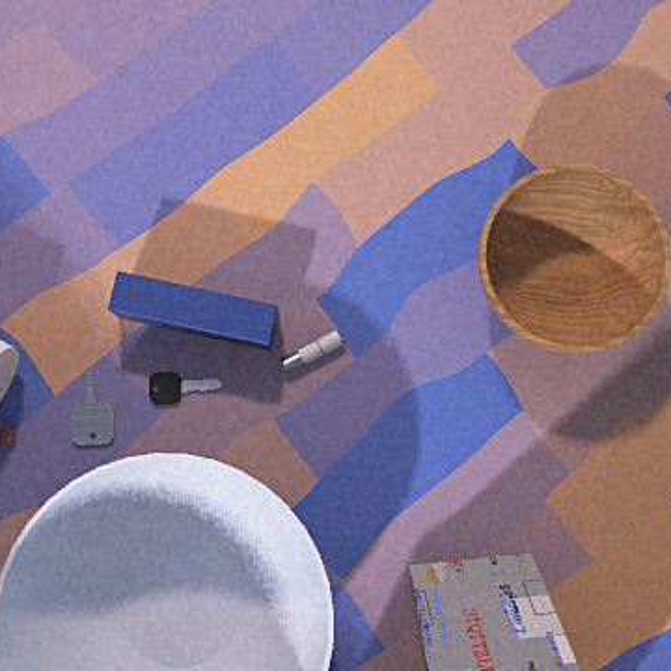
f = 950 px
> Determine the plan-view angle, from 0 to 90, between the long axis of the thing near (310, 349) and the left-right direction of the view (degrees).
28°
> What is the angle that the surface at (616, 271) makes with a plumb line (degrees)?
45°
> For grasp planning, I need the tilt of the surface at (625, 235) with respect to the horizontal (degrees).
56°
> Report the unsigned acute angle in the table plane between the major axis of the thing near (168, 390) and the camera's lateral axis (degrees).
3°
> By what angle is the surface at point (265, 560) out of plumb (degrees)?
47°
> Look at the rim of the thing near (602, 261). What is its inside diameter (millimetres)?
112 mm
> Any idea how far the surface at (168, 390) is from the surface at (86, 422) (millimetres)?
57 mm
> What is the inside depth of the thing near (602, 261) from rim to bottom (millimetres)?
52 mm
